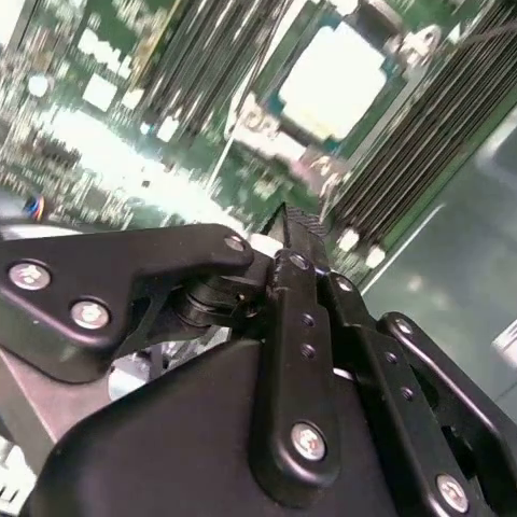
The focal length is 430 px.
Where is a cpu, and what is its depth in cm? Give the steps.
Position in the image: (336, 81)
Edge pixels: (302, 126), (364, 40)
Apparent size = √((364 − 302)² + (126 − 40)²) = 106 px
Real size ≈ 5.1 cm
Depth = focal length × real size ÷ apparent size = 430 × 5.1 ÷ 106 = 20.7 cm
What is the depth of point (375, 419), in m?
0.084
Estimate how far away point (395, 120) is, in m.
0.232
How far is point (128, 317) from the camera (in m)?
0.077
